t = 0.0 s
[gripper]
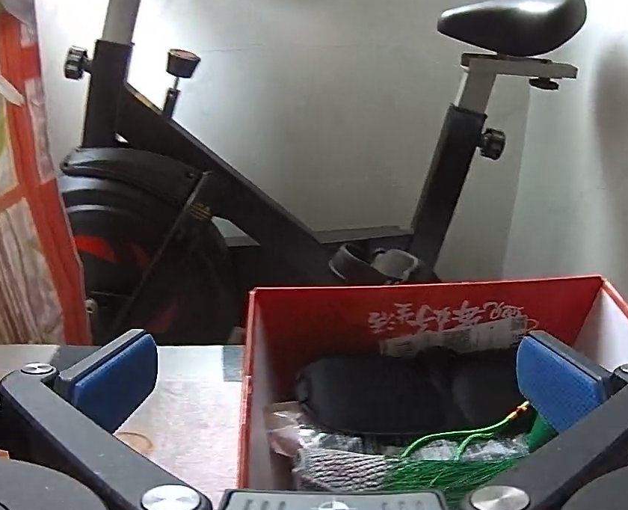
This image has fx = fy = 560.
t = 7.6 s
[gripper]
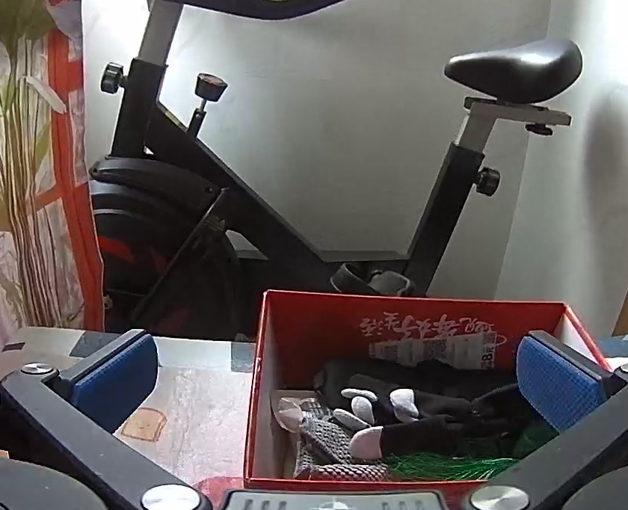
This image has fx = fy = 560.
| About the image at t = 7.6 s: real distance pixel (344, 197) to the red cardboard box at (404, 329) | 79.3 cm |
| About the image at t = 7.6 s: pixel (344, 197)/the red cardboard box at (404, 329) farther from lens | pixel (344, 197) |
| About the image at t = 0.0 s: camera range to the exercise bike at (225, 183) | 90.6 cm |
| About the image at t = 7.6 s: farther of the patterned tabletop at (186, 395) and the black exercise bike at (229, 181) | the black exercise bike |
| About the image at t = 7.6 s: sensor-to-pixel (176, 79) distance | 117.3 cm |
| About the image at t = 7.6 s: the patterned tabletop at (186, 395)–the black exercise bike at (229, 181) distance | 50.2 cm |
